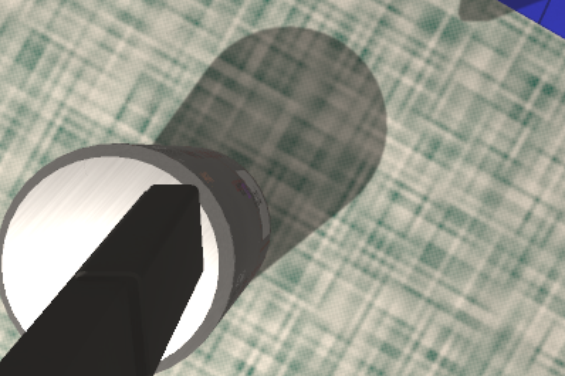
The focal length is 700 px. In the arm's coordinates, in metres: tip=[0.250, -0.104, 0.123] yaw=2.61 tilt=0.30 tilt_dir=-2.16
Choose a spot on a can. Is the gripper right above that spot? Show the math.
Can: at (97, 200)
Spot straight below the gripper: (392, 191)
Offset right in the image ≈ -0.097 m
Offset up in the image ≈ 0.002 m
Image right, in the arm's axes = (cos(yaw), sin(yaw)) = (cos(2.61), sin(2.61)) = (-0.862, 0.507)
Image up, in the arm's axes = (-sin(yaw), cos(yaw)) = (-0.507, -0.862)
Move = offset right · image right + offset up · image up = -0.097 · (-0.862, 0.507) + 0.002 · (-0.507, -0.862) = (0.083, -0.051) m
New position = tip + move = (0.250, -0.104) + (0.083, -0.051) = (0.333, -0.155) m
Length of the move = √(0.083² + (-0.051)²) = 0.097 m
Lined up (within 0.02 m)? 0.097 ≥ 0.02, so no
